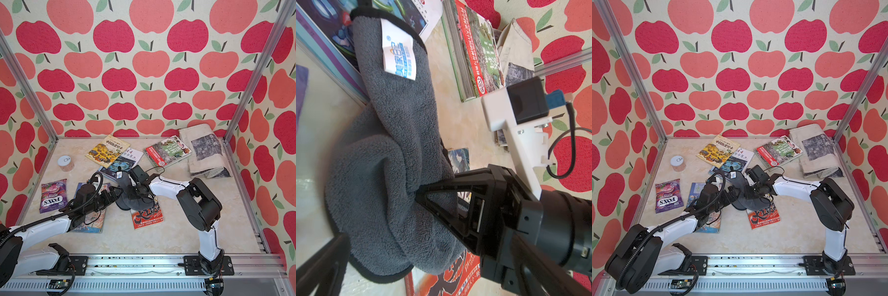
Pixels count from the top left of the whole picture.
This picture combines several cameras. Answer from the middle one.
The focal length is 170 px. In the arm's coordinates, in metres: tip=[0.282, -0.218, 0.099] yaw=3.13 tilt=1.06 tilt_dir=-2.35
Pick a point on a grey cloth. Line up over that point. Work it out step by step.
Grey cloth: pixel (390, 153)
Going straight down, the gripper lands at: (365, 222)
Error right in the image ≈ -0.002 m
Error up in the image ≈ 0.050 m
Image right, in the arm's axes = (cos(yaw), sin(yaw)) = (cos(3.13), sin(3.13)) = (-1.000, 0.012)
Image up, in the arm's axes = (-sin(yaw), cos(yaw)) = (-0.012, -1.000)
Move = error right * image right + error up * image up = -0.002 * (-1.000, 0.012) + 0.050 * (-0.012, -1.000) = (0.001, -0.050) m
New position = tip + move = (0.282, -0.218) + (0.001, -0.050) = (0.283, -0.268) m
Length of the move = sqrt(0.001^2 + (-0.050)^2) = 0.050 m
Lined up to begin with (within 0.02 m)? 0.050 >= 0.02, so no
